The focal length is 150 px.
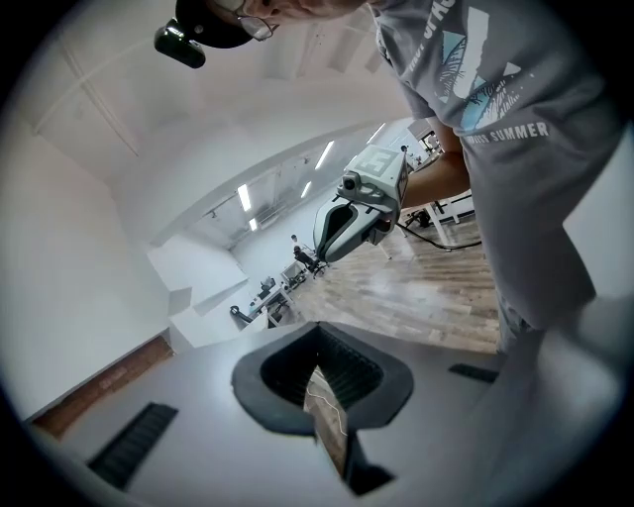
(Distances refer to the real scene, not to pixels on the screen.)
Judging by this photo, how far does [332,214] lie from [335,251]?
6.7cm

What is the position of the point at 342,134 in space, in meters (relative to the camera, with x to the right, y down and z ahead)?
(0.379, -1.811, 1.918)

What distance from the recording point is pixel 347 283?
3.100 m

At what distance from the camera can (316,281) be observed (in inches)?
183.27

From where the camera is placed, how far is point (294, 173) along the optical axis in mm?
4241

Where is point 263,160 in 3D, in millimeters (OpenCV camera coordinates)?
(-561, -947, 1352)

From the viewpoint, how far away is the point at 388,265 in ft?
8.290

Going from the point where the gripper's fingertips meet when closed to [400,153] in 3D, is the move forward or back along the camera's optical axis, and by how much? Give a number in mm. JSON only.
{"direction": "forward", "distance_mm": 71}

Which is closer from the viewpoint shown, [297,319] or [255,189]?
[297,319]

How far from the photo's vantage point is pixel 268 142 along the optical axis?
135.5cm

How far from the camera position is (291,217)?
564.0 cm

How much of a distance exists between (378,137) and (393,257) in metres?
5.078

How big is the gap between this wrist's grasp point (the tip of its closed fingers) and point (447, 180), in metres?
0.342

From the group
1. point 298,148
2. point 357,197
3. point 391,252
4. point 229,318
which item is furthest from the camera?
point 391,252

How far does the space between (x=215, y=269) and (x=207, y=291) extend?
1223mm

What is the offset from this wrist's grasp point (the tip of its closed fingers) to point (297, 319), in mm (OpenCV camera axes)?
(-453, 1457, 3077)

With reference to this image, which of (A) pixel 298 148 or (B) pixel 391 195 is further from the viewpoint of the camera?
(A) pixel 298 148

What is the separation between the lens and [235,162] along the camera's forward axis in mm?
1231

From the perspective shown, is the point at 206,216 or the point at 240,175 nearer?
the point at 240,175

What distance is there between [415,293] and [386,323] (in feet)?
1.622

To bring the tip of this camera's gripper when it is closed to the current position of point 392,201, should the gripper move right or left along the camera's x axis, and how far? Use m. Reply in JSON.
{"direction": "right", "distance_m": 0.098}

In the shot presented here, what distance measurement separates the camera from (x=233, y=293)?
332.2cm

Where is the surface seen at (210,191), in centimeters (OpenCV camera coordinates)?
(-99.4, -56.8, 116.2)

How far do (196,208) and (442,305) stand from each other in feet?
8.364

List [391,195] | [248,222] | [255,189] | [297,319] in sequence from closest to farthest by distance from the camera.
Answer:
[391,195]
[297,319]
[255,189]
[248,222]

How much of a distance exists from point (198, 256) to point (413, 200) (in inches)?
135.68

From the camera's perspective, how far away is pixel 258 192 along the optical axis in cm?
382.4
